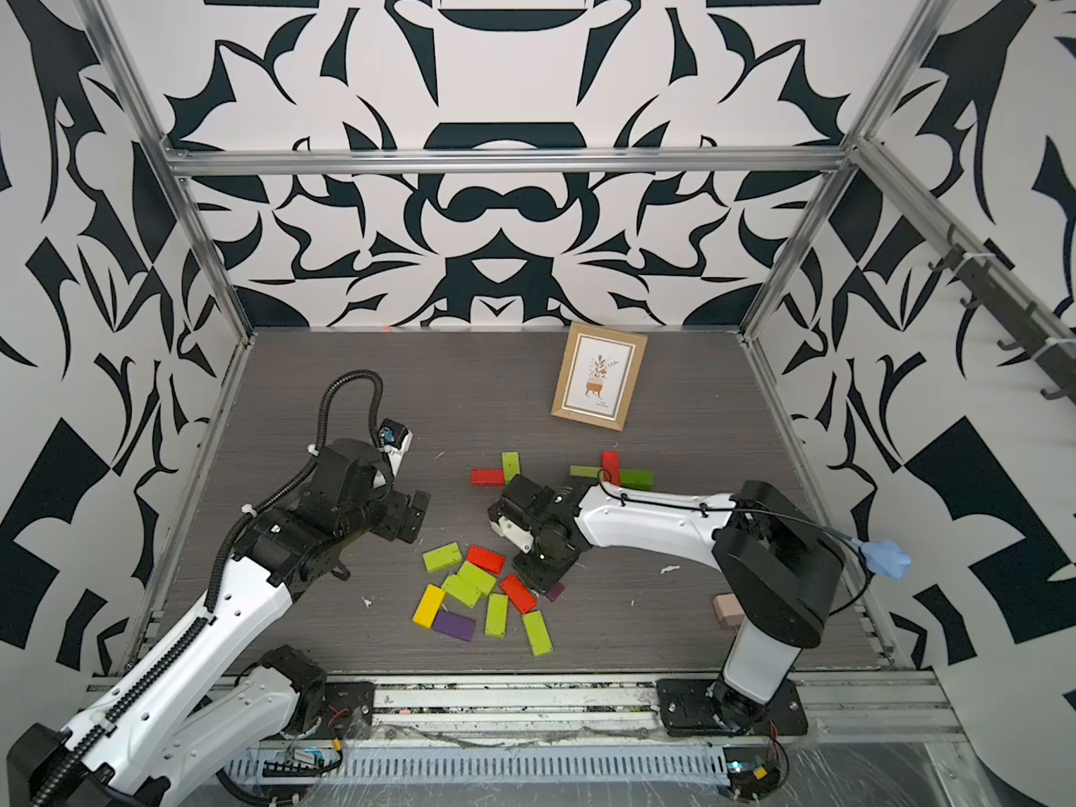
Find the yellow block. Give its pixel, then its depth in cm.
(426, 611), 83.6 cm
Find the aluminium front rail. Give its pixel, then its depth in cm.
(406, 708), 76.6 cm
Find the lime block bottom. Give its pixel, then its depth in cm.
(534, 622), 82.5 cm
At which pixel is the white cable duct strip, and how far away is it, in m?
(489, 766), 0.719 m
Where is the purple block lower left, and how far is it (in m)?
(452, 625), 0.830 m
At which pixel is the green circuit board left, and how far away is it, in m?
(310, 762), 0.712 m
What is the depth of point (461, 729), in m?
0.747
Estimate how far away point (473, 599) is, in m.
0.844
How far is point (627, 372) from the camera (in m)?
1.012
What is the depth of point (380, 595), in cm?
85.8
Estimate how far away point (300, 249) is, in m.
1.106
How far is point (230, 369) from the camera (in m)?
1.226
